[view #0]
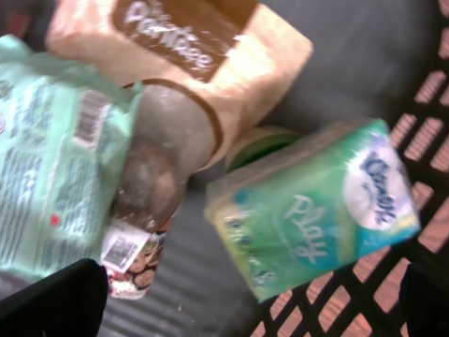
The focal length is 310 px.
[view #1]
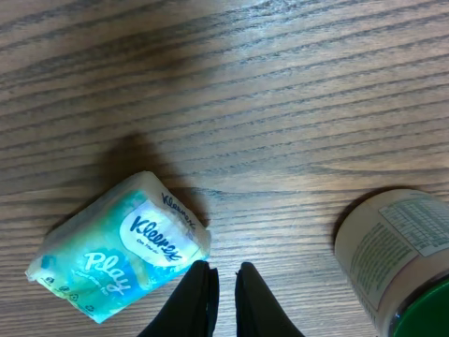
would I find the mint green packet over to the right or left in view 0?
left
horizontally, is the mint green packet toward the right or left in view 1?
left
